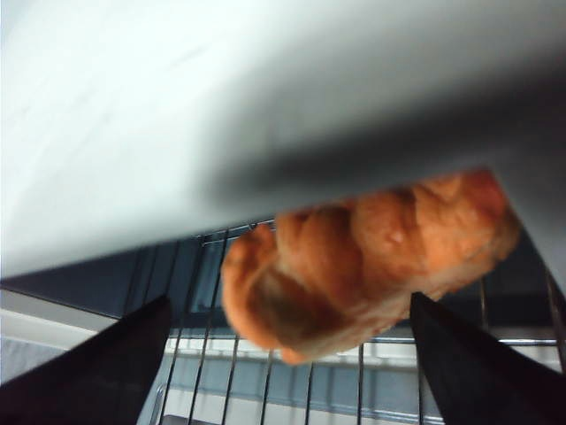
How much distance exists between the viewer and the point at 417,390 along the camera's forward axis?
198mm

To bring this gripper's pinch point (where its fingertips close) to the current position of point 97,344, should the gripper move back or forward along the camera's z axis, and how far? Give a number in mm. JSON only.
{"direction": "back", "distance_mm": 33}

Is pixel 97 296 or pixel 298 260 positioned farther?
pixel 97 296

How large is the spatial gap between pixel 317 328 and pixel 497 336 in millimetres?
91

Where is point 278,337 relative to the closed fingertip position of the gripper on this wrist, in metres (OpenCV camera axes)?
(-0.005, 0.014, 0.015)

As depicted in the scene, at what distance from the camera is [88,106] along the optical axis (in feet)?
0.215

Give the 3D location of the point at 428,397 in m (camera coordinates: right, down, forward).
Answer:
(0.066, 0.089, 0.192)

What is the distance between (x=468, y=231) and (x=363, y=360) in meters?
0.117

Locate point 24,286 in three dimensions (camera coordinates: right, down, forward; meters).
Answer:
(-0.153, 0.043, 0.230)

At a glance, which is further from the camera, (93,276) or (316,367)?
(93,276)

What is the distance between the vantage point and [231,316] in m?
0.146

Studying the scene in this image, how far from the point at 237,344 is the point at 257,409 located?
0.135 feet

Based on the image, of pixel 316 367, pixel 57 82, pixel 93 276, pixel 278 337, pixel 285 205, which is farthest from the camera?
pixel 93 276

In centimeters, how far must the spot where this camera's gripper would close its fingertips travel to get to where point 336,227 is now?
2.9

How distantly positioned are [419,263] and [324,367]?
0.150m

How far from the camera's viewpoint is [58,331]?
0.811 feet

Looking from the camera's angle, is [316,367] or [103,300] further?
[103,300]

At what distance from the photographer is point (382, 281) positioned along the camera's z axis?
122 mm

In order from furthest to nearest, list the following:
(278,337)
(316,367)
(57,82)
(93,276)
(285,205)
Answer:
1. (93,276)
2. (316,367)
3. (278,337)
4. (57,82)
5. (285,205)

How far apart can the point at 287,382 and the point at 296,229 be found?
15.5 centimetres

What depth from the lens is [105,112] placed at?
0.197 ft

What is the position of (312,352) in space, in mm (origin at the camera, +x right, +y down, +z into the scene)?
(8, 50, 141)

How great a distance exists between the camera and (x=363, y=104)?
4.0 cm

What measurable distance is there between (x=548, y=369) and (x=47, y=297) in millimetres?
253

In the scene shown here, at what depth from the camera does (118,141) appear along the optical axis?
0.055 meters

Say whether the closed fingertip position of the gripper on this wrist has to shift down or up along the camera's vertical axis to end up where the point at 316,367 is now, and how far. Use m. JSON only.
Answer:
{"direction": "down", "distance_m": 0.065}

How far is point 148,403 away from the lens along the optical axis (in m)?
0.321
